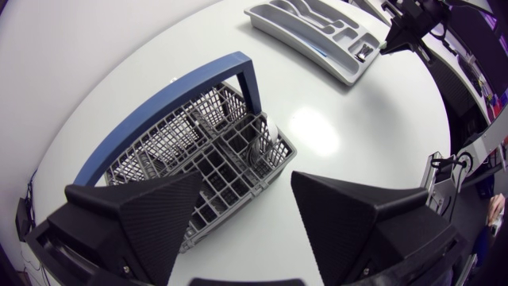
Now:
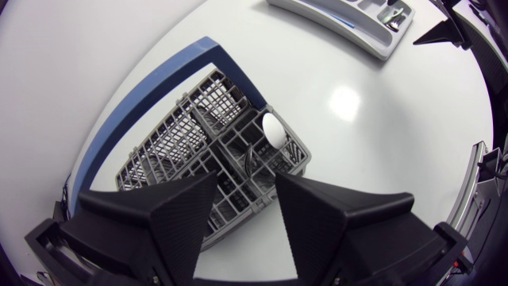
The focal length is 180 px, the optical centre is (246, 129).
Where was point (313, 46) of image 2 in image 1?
[289, 69]
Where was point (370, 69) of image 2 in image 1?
[337, 93]
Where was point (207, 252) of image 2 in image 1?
[189, 252]
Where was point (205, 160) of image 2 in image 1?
[207, 154]
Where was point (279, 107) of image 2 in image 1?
hidden
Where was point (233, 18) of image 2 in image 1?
[219, 35]
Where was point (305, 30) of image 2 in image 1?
[283, 55]
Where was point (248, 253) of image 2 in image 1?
[231, 250]
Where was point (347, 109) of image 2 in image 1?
[316, 124]
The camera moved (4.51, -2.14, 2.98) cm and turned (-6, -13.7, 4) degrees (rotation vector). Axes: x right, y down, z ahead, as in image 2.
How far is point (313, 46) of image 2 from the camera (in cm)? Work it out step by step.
Same point in image 1: (289, 69)
Lens distortion: too large to triangulate
Estimated depth: about 31.5 cm
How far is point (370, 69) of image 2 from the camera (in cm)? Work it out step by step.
Same point in image 1: (337, 93)
Lens distortion: too large to triangulate
Estimated depth: about 26.2 cm
